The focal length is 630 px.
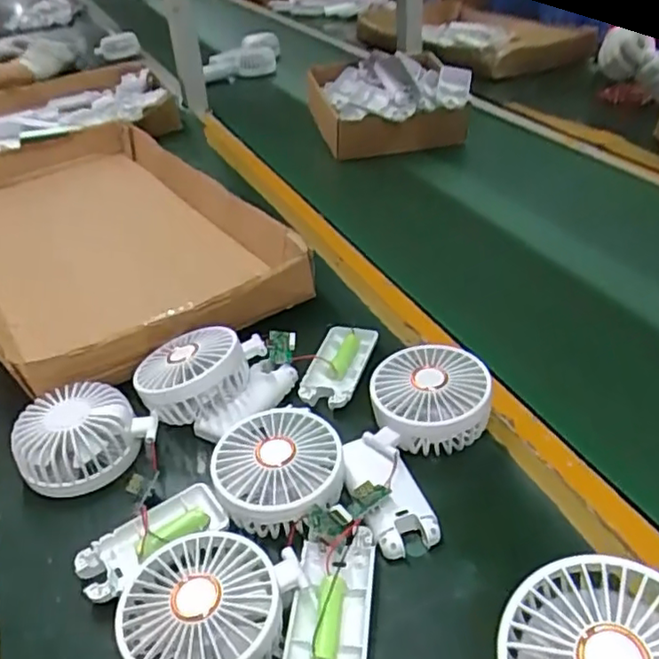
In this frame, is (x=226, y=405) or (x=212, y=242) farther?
(x=212, y=242)

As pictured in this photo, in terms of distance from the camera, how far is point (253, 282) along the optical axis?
0.57 meters

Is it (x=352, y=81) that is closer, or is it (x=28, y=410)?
(x=28, y=410)

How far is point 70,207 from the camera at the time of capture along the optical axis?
37.33 inches

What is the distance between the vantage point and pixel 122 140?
93.1 cm

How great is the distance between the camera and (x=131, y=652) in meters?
0.32

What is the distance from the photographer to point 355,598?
14.57 inches

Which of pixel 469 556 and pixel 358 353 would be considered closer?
pixel 469 556

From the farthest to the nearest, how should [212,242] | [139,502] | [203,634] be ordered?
[212,242], [139,502], [203,634]

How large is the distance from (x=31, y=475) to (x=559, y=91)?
115.3 cm

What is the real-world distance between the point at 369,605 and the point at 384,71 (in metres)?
0.81

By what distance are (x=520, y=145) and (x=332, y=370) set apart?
0.57 metres

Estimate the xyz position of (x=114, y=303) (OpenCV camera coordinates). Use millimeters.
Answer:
(-306, -37, 893)

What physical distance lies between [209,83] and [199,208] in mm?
630

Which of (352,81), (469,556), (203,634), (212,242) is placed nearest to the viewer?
(203,634)

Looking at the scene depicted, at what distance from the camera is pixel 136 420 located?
47.6 cm

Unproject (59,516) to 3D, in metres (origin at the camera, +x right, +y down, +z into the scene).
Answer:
(-0.192, 0.133, 0.447)

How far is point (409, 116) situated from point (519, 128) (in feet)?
0.53

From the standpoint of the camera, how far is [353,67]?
1.00 metres

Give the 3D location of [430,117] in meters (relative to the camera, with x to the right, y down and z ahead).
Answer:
(0.149, -0.314, 0.932)

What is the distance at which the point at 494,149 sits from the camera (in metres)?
0.95

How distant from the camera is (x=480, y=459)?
461 mm

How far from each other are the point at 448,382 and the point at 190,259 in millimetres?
484
